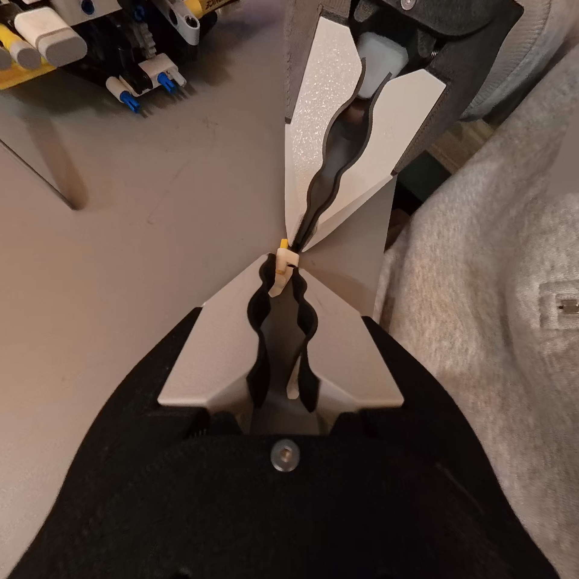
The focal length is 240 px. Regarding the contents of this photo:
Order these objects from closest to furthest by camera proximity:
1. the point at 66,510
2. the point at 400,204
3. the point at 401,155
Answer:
the point at 66,510 → the point at 401,155 → the point at 400,204

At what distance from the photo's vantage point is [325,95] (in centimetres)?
11.3

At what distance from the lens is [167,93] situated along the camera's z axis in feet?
0.47

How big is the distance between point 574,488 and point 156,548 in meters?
0.15

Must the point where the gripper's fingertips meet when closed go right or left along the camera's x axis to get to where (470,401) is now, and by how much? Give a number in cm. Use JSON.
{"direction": "right", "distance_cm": 10.1}

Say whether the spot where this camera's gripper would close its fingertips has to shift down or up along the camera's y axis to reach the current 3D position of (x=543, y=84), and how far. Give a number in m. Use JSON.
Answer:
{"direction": "up", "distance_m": 0.126}

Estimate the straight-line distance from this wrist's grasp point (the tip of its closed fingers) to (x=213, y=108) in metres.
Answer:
0.11

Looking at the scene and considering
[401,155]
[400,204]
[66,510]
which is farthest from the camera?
[400,204]

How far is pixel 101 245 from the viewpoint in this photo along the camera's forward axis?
0.377 feet

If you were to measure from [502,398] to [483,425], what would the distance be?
1.8 centimetres

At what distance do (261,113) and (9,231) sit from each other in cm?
15.7

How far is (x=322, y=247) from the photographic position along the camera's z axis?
17.1cm

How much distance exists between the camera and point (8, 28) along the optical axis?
0.08 m

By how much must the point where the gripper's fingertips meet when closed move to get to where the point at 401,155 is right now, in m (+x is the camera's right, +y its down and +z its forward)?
(0.056, -0.052, -0.032)

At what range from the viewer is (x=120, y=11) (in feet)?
0.36

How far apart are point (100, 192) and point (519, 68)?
0.30m

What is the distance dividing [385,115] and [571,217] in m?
0.10

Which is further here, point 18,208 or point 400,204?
point 400,204

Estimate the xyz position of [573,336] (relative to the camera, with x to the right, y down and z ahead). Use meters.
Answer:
(0.127, 0.021, 0.108)

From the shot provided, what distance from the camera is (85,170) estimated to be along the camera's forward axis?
11.8 centimetres

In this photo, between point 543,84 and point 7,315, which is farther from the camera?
point 543,84

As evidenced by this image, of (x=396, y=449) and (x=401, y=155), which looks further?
(x=401, y=155)

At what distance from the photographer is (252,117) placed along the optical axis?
0.551 ft

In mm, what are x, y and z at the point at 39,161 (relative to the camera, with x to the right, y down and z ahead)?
(-114, -58, 111)

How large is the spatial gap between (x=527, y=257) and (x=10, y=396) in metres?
0.25

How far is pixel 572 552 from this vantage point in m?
0.09

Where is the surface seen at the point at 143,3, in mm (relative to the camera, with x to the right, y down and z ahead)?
(-61, -119, 101)
